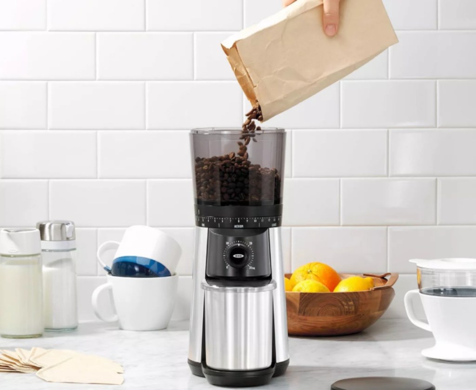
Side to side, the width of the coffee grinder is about 0.13m.
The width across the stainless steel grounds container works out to 0.10m.
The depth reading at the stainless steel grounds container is 1.49m.
